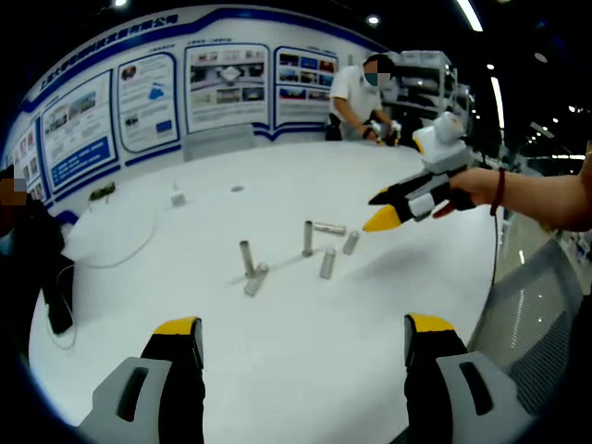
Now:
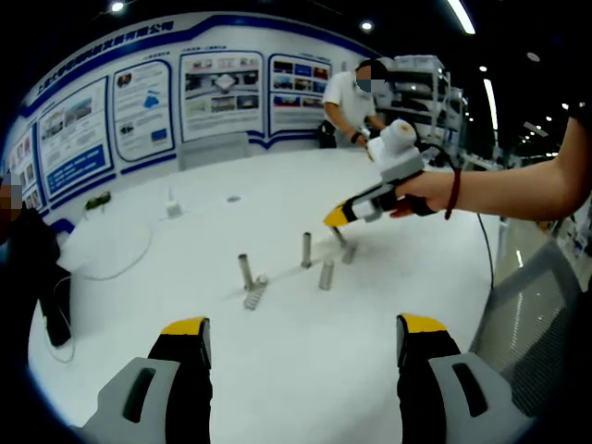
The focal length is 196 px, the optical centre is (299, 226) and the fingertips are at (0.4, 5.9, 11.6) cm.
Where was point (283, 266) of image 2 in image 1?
[284, 254]
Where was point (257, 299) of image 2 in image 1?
[258, 286]
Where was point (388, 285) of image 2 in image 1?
[389, 278]
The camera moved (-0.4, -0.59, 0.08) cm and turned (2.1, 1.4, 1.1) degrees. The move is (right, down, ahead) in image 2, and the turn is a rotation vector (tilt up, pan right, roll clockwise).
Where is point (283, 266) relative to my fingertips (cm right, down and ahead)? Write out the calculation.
In image 1: (284, 254)
Lens distortion: small
Without the rotation = (284, 254) rotated by (-2.1, -1.4, -1.1) degrees = (280, 262)
Shift in y = 262 - 266 = -4 px, too small to triangulate
Estimated depth ≈ 30.2 cm
Right of the camera ≈ -2.6 cm
Down from the camera ≈ 6.3 cm
Offset = (right, down, depth) - fingertips = (-2.6, 6.3, 30.2) - (0.4, 5.9, 11.6) = (-3.0, 0.4, 18.6) cm
Would the fingertips close on that exact spot? no
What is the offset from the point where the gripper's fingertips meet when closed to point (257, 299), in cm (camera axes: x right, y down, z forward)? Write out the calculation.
In image 1: (258, 286)
Lens distortion: small
Without the rotation = (258, 286) rotated by (-2.1, -1.4, -1.1) degrees = (254, 295)
Shift in y = 295 - 299 = -4 px, too small to triangulate
Estimated depth ≈ 24.4 cm
Right of the camera ≈ -5.6 cm
Down from the camera ≈ 9.6 cm
Offset = (right, down, depth) - fingertips = (-5.6, 9.6, 24.4) - (0.4, 5.9, 11.6) = (-6.0, 3.7, 12.8) cm
Would the fingertips close on that exact spot? no
